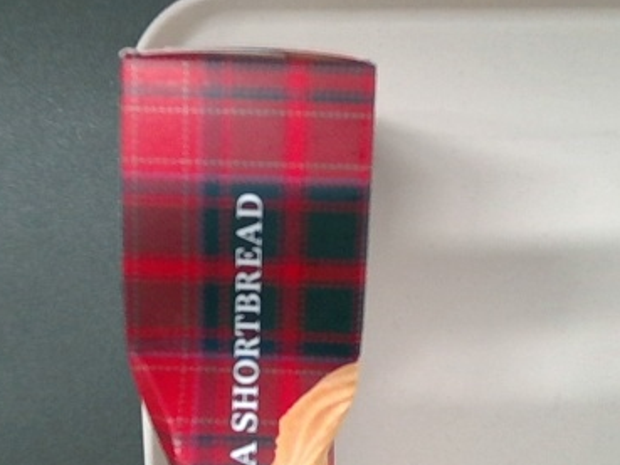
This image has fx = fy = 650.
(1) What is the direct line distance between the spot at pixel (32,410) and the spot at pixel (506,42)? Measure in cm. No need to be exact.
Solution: The estimated distance from the spot at pixel (506,42) to the spot at pixel (32,410) is 21 centimeters.
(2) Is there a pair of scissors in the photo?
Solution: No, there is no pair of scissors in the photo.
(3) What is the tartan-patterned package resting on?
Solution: The tartan-patterned package is resting on a pale, tray-like object with a rounded corner.
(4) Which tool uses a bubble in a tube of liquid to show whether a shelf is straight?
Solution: A spirit level uses a bubble in a tube of liquid to show whether a shelf is straight.
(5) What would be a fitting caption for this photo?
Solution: A red tartan shortbread box lies at the edge of a pale tray on a dark surface.
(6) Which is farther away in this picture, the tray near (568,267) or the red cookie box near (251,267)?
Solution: As for the tray near (568,267) and the red cookie box near (251,267), the farther away is the tray.
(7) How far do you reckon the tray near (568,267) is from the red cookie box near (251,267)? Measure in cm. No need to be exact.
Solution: The distance of the tray near (568,267) from the red cookie box near (251,267) is about 17 centimeters.
